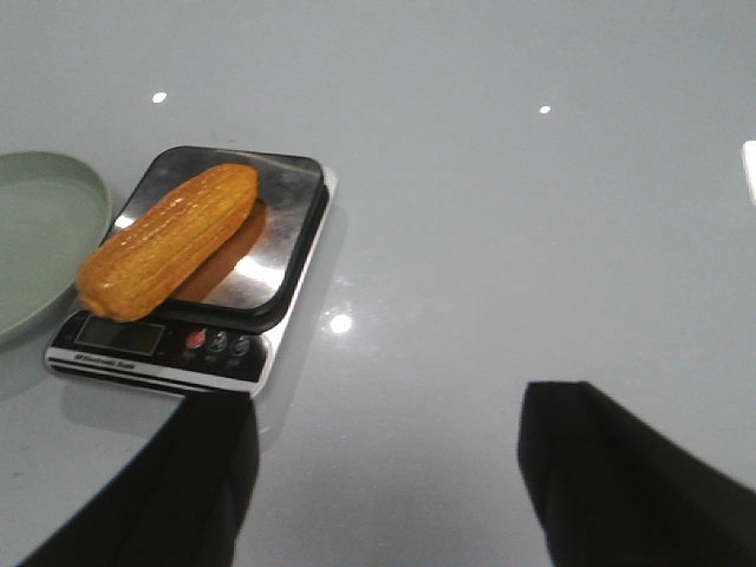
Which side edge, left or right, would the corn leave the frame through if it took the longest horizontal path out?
right
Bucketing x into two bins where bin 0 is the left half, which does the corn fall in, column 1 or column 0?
column 0
